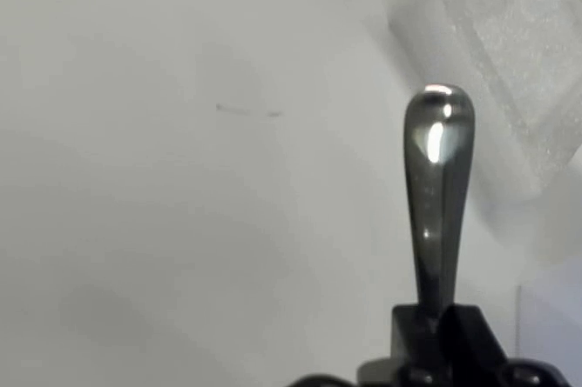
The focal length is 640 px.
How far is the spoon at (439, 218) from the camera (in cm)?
17.4
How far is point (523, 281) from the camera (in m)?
0.351
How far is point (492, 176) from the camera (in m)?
0.335
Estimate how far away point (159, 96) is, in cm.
21.3
